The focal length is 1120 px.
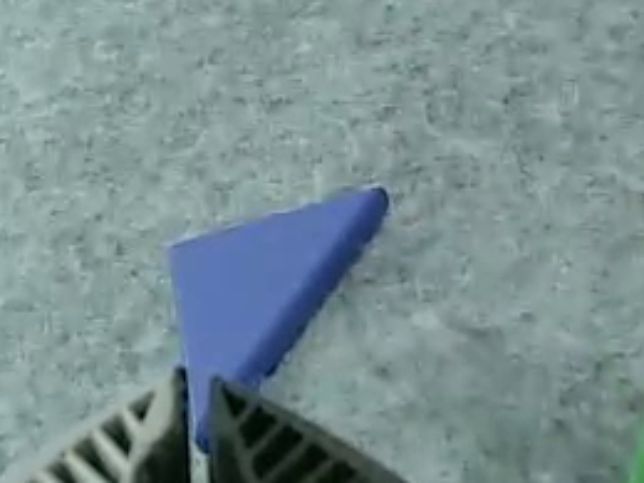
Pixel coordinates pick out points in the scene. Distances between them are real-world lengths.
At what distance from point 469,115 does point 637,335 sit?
0.064 metres

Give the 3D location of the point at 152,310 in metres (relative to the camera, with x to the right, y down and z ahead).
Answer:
(-0.035, 0.014, 0.232)

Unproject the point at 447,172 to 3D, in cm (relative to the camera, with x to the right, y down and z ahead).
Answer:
(2.6, -1.5, 23.8)

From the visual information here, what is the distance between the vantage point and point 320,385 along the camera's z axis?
8.38 inches

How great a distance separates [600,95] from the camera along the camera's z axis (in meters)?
0.242

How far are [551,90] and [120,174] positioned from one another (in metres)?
0.098

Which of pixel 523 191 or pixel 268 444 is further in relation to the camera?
pixel 523 191

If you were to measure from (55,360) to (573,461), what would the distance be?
10.3cm

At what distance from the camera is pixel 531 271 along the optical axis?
220 millimetres

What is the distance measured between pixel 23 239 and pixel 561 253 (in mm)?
115

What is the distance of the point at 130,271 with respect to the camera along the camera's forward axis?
0.239 meters

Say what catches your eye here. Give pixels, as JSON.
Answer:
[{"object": "blue triangle", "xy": [266, 273]}]

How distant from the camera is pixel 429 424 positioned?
0.206m

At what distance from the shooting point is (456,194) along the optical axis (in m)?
0.233

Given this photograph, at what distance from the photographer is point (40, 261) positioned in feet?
0.794

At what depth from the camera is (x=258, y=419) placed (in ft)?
0.412

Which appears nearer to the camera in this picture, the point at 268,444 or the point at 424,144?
the point at 268,444
